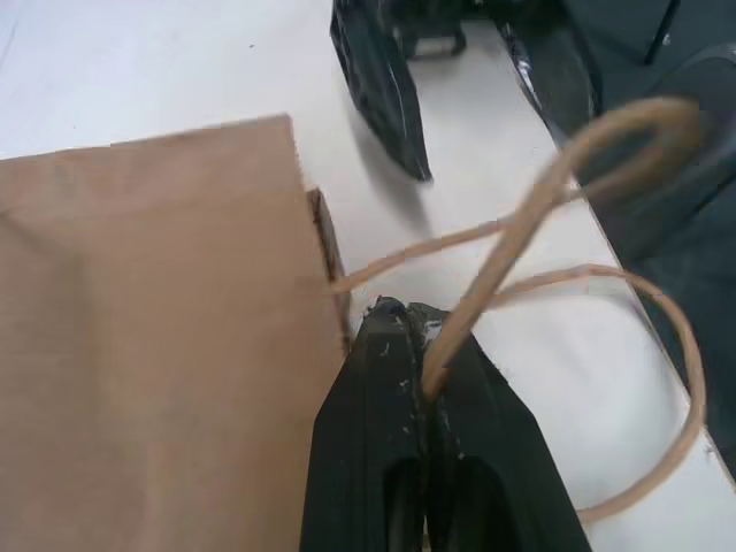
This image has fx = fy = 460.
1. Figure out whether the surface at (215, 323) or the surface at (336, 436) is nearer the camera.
surface at (336, 436)
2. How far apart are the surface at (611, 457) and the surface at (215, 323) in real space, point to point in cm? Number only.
12.2
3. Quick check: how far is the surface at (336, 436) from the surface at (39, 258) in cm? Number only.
9.8
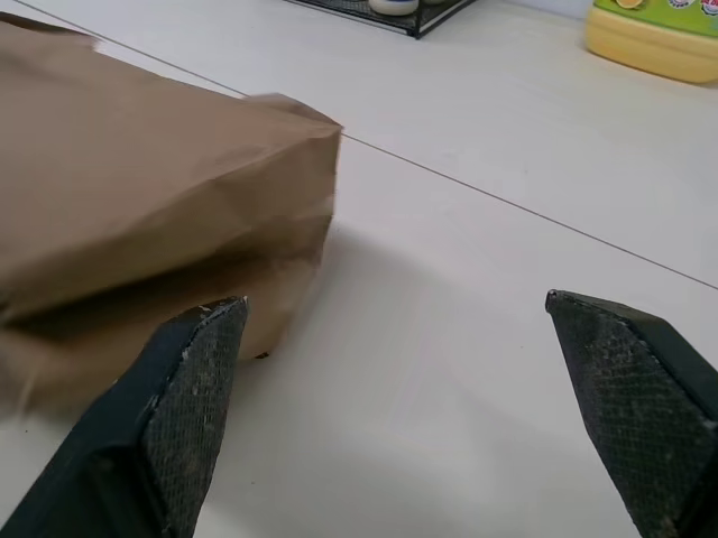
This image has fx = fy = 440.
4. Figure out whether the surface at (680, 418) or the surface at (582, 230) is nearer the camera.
surface at (680, 418)
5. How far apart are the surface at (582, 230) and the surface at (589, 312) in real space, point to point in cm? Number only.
20.0
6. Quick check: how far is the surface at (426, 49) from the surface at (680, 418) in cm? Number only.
45.2
